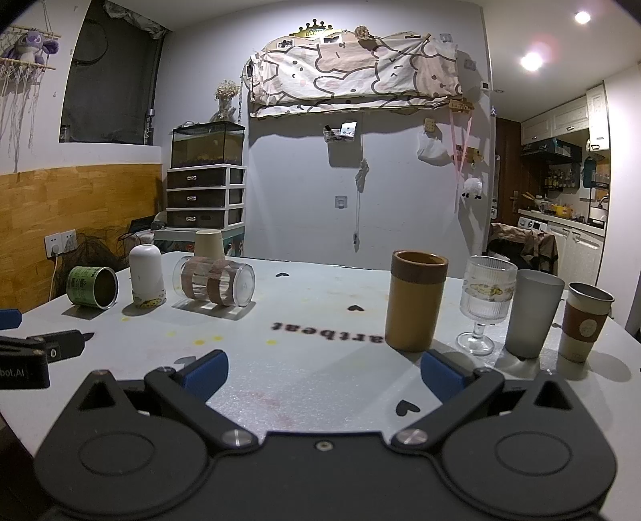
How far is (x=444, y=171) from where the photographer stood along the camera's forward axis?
1.145m

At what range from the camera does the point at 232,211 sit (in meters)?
1.249

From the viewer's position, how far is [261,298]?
0.523 m

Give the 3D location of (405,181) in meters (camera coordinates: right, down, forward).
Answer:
(0.332, -0.414, 1.198)

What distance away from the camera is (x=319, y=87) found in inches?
43.66

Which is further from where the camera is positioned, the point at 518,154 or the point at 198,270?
the point at 518,154

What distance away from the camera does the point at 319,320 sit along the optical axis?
1.484ft

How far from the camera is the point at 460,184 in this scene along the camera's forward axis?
1132mm

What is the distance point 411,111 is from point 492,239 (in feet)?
2.253

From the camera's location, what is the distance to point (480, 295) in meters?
0.336

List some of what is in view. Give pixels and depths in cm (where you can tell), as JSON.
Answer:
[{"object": "upright tan cup", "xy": [417, 299], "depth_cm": 34.7}, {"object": "ribbed stem glass", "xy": [485, 303]}, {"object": "grey tumbler", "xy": [533, 313], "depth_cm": 32.2}, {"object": "sleeved coffee cup", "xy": [586, 327]}]

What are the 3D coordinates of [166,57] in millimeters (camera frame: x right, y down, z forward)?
(-956, -1308, 1207)

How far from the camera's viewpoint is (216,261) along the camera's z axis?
472 millimetres

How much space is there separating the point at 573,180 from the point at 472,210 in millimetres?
2202

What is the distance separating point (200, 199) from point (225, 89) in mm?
534

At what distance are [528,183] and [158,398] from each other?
3.745 meters

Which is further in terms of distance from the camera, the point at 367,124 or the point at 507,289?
the point at 367,124

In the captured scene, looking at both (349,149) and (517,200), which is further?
(517,200)
